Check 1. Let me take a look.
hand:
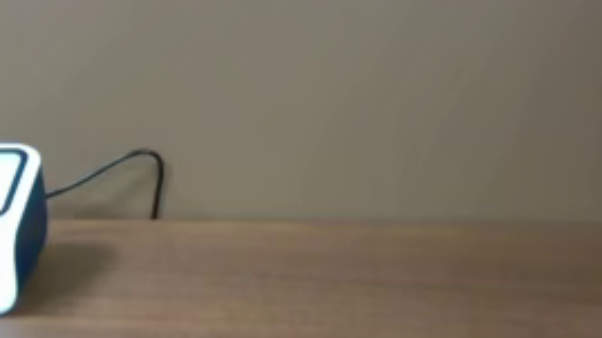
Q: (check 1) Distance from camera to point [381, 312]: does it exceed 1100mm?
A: no
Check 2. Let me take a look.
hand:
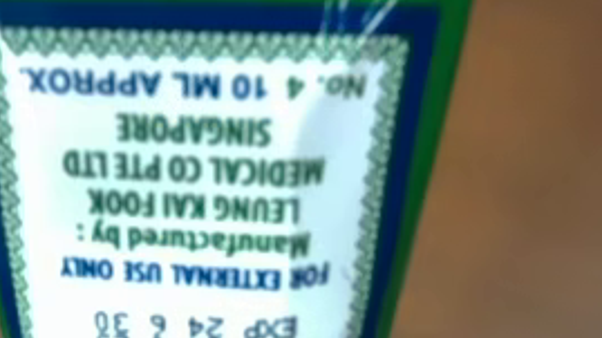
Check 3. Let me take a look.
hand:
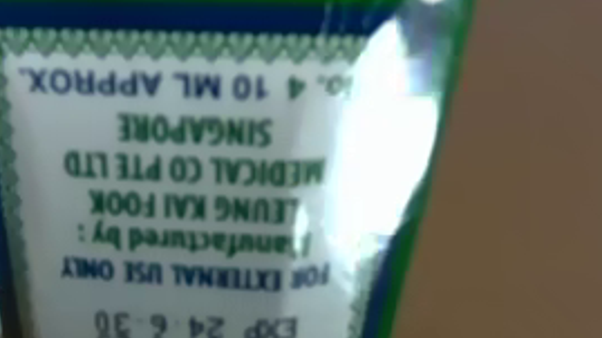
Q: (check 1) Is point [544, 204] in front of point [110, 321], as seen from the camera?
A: no
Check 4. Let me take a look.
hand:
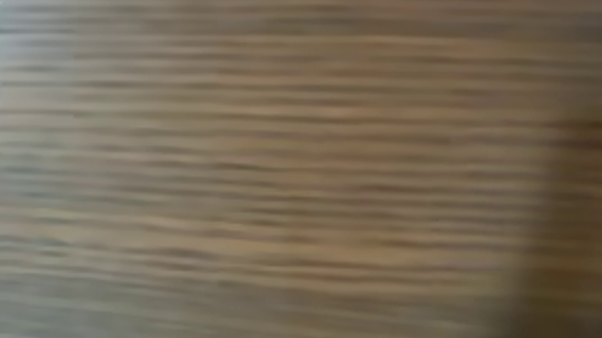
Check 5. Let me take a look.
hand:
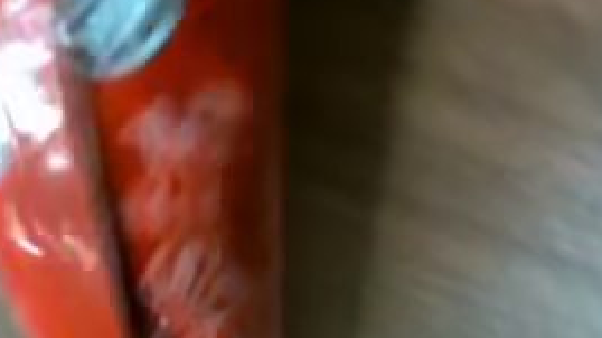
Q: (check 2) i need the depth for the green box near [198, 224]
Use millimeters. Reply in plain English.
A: The depth of the green box near [198, 224] is 46mm.
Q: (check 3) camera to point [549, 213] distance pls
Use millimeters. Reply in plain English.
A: Seen from the camera, point [549, 213] lies at a depth of 281mm.
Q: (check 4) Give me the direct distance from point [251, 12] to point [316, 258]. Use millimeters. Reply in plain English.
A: Point [316, 258] lies at a distance from point [251, 12] of about 51mm.
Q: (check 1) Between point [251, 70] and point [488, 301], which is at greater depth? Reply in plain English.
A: Between point [251, 70] and point [488, 301], the object deeper in the scene is point [251, 70].
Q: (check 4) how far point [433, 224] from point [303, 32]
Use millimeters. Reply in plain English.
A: The 3D distance between point [433, 224] and point [303, 32] comes to 46mm.
